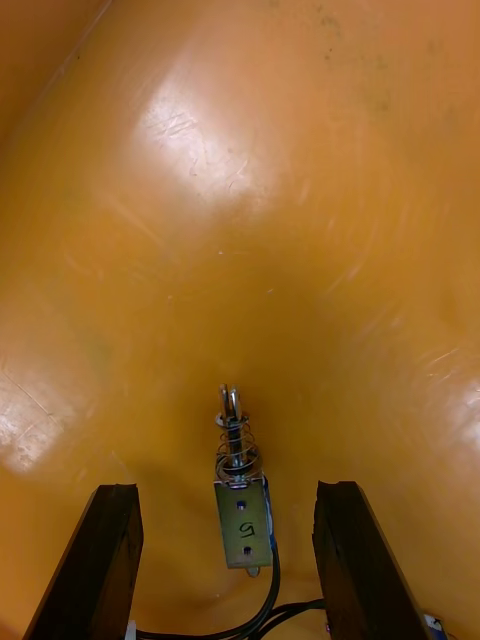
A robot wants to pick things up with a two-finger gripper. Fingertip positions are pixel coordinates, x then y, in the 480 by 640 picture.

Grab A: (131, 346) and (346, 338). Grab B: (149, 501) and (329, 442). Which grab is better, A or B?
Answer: B

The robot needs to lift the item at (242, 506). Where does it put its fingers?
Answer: [[178, 472], [302, 461]]

